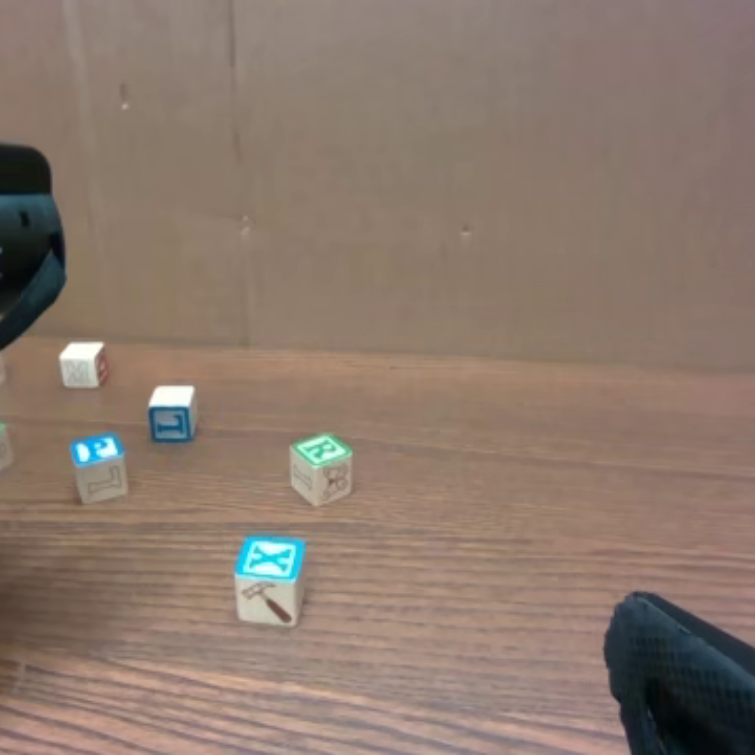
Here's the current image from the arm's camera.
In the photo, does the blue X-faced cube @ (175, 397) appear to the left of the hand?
Yes
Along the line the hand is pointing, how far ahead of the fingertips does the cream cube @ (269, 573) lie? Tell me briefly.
Around 18.3 centimeters forward.
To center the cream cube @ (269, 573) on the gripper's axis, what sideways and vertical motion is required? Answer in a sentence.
You'd move 0.8 centimeters to the left and 14.9 centimeters down.
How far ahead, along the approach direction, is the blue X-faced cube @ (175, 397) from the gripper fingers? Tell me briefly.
36.9 centimeters from the fingertips.
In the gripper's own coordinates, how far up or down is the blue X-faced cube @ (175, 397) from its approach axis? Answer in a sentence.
The gripper should go 14.8 centimeters down.
